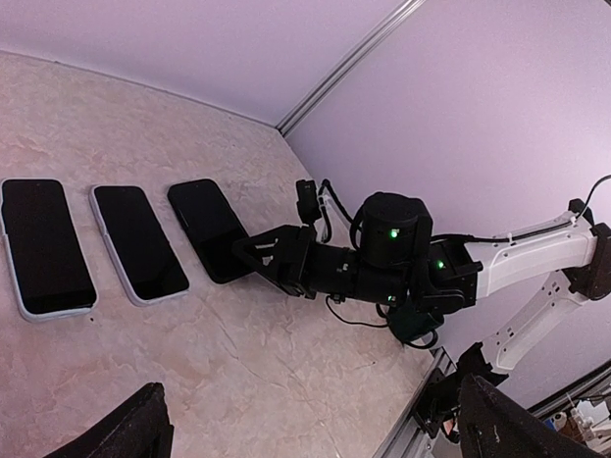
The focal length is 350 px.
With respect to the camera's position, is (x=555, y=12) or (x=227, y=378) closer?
(x=227, y=378)

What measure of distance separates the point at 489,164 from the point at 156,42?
2.435ft

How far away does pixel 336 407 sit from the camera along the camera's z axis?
0.40 m

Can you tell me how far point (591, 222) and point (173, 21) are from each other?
73.5cm

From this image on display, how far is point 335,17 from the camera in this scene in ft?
2.35

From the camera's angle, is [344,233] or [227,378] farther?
[344,233]

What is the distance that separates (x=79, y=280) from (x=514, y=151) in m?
0.82

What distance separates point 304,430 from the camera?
340mm

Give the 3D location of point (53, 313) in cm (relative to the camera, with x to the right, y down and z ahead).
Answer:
(-20.2, 6.7, 22.1)

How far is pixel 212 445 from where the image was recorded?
25.7cm

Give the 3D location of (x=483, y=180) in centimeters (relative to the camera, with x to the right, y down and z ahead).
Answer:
(40.8, -11.1, 71.7)

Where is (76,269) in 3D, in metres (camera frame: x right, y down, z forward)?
(-0.203, 0.035, 0.261)

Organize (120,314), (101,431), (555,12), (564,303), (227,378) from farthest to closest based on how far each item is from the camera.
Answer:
(555,12), (564,303), (227,378), (120,314), (101,431)

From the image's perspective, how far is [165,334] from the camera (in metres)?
0.30

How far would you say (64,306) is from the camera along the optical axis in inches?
9.12

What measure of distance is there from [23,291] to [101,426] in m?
0.23

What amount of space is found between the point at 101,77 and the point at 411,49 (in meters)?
0.73

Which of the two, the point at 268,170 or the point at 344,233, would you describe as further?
the point at 344,233

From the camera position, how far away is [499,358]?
475 mm

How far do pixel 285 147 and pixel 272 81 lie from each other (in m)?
0.17

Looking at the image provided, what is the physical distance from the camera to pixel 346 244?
747 mm

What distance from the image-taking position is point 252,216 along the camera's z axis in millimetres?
554

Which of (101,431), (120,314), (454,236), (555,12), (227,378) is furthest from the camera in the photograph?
(555,12)
